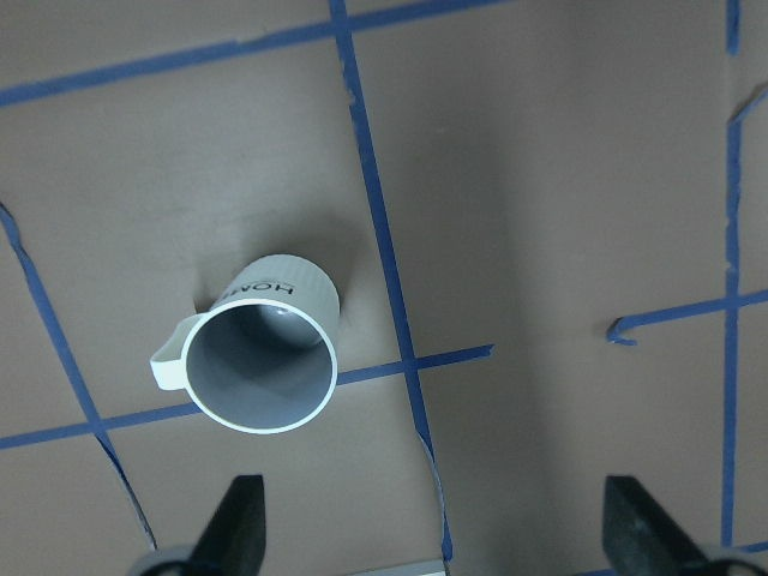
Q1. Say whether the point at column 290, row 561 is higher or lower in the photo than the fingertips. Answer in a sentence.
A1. The point at column 290, row 561 is lower in the photo.

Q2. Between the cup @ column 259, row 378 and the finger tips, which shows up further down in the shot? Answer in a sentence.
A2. In the shot, the finger tips appear further down.

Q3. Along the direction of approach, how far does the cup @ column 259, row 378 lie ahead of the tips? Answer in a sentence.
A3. Counting only the direction the gripper points, the cup @ column 259, row 378 is ahead of the jaw tips by 8 inches.

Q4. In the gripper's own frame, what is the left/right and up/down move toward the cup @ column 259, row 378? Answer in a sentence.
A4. In gripper coordinates, pointing the fingers straight at the cup @ column 259, row 378 calls for a shift of 4 inches left and 1 inch down.

